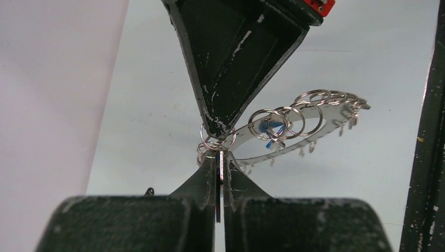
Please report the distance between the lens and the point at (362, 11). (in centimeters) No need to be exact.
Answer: 35 cm
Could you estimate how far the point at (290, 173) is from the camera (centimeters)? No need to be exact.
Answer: 37 cm
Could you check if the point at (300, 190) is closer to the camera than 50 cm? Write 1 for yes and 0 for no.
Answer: 1
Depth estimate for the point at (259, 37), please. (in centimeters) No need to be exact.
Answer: 11 cm
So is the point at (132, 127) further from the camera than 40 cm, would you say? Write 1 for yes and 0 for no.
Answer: 1
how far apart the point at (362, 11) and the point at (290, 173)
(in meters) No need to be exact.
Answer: 0.28 m
